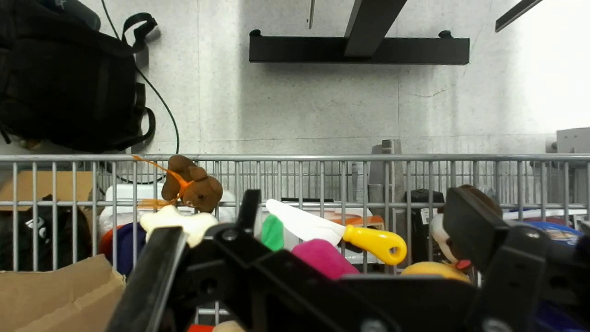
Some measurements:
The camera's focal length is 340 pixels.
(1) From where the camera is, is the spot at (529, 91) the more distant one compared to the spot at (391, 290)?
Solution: yep
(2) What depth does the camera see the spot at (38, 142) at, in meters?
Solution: ~0.84 m
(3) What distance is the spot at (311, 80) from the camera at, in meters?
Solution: ~1.04 m
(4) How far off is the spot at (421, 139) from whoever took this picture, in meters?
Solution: ~1.03 m
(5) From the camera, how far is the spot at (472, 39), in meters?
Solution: ~1.02 m
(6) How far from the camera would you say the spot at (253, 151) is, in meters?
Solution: ~1.04 m
